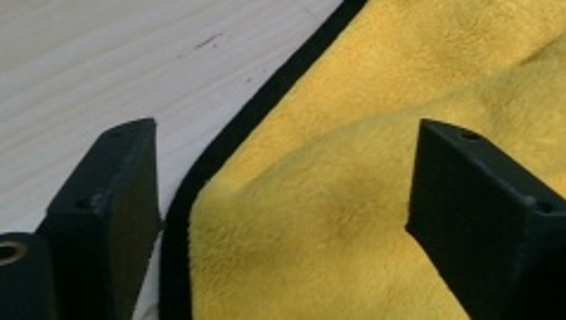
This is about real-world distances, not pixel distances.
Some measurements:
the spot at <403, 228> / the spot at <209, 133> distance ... 7cm.
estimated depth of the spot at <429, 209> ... 10cm.
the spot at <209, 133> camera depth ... 19cm.
